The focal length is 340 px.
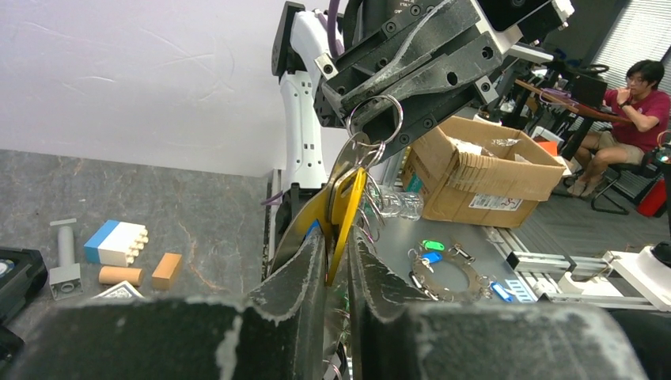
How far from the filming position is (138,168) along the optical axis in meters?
0.728

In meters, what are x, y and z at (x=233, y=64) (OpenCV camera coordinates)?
(-0.220, -0.260, 0.700)

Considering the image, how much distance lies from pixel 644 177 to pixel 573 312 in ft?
13.972

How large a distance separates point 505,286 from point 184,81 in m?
0.764

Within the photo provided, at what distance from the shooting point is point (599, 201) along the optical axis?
3.317m

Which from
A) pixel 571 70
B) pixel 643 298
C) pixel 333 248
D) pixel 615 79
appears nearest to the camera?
pixel 333 248

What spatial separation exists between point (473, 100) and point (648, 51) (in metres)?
4.648

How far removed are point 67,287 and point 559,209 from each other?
3.429 metres

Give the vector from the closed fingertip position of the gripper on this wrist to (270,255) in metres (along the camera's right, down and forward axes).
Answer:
(-0.121, 0.093, 0.445)

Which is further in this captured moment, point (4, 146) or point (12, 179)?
point (4, 146)

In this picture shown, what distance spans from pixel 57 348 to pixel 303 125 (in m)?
0.513

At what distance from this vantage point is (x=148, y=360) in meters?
0.030

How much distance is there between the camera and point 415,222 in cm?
78.0

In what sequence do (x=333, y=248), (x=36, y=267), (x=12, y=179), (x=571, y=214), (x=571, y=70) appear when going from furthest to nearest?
(x=571, y=70), (x=571, y=214), (x=12, y=179), (x=36, y=267), (x=333, y=248)

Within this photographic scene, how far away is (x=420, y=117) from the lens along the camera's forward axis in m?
0.211

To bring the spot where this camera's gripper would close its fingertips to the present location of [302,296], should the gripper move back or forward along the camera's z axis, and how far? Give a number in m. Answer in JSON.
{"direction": "back", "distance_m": 0.071}

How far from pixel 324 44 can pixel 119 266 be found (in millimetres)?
434

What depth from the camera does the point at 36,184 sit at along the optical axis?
2.023 feet

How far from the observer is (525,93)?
362.5 cm

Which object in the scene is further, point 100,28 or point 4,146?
point 4,146

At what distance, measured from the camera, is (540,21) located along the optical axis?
208 mm

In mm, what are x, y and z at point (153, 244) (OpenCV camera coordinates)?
(-309, 87, 559)

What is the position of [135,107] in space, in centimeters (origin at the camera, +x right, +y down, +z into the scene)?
(-43.3, -17.7, 71.5)

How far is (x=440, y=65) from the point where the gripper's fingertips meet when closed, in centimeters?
10.9

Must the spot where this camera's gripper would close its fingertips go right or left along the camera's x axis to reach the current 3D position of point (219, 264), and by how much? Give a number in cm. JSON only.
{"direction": "left", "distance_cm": 19.5}

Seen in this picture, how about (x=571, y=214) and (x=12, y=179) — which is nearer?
(x=12, y=179)

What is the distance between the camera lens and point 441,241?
73.9 centimetres
